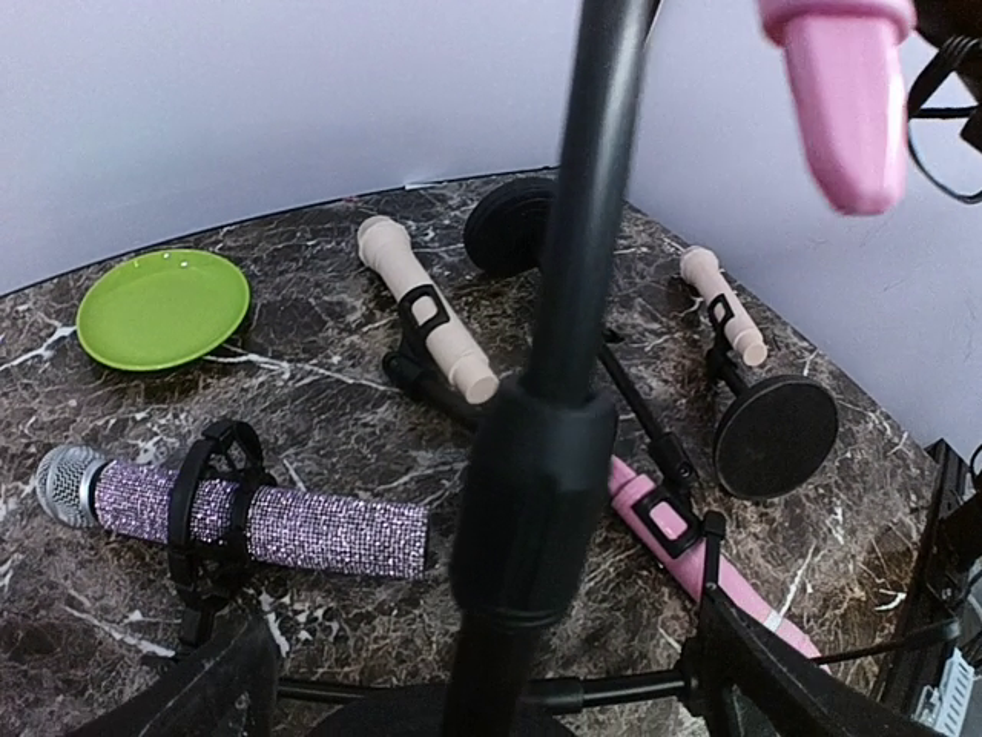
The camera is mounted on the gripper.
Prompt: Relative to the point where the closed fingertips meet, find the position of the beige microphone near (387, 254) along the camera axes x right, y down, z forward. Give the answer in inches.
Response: -3.2, -6.1, 13.8

